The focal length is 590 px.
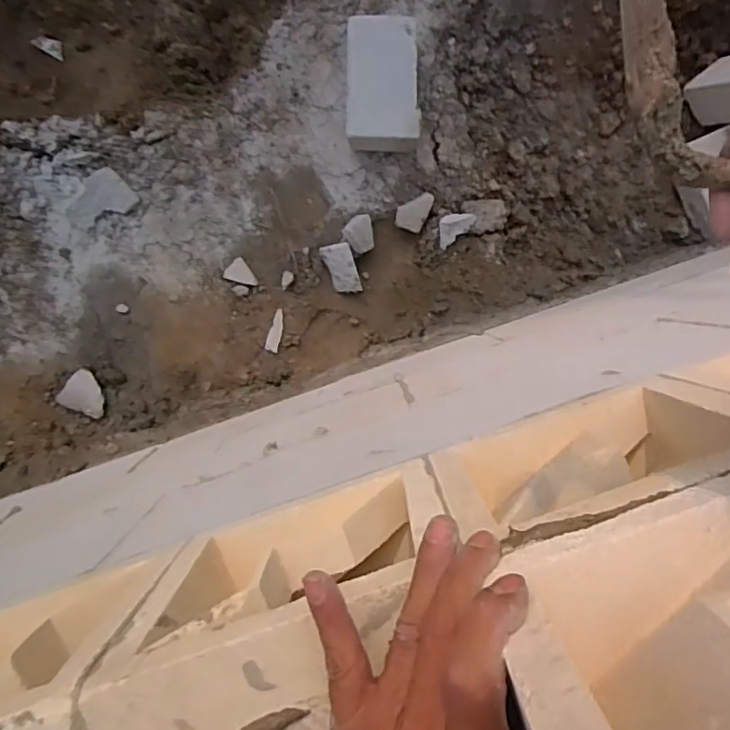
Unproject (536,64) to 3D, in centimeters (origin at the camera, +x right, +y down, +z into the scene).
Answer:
(30.9, -53.5, 105.2)

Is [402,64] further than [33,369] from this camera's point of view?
No

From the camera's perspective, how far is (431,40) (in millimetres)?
984

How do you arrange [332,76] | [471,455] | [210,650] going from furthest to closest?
[332,76]
[471,455]
[210,650]

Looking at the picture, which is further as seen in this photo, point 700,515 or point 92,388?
point 92,388

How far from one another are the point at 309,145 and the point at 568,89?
0.497 m

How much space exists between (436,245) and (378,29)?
34.4 cm

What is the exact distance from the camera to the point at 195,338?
104.7 centimetres

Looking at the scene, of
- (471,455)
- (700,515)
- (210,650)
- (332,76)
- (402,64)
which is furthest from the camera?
(332,76)

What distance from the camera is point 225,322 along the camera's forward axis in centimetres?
105.9

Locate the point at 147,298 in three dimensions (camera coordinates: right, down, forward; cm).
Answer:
(-36.4, -11.0, 103.2)

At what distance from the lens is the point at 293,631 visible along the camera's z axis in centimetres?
28.4

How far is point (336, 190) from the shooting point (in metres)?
1.024

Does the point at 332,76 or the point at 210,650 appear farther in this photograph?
the point at 332,76

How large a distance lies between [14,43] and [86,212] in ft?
1.360

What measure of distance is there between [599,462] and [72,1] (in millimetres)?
1252

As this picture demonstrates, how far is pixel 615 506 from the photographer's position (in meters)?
0.277

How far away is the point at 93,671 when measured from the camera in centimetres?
30.2

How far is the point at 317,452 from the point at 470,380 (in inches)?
7.80

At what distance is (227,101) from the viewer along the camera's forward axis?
1.003 metres

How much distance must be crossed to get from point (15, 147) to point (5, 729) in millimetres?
931

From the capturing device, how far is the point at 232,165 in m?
1.023

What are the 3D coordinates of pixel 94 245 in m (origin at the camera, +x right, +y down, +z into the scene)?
(-0.440, -0.194, 1.008)
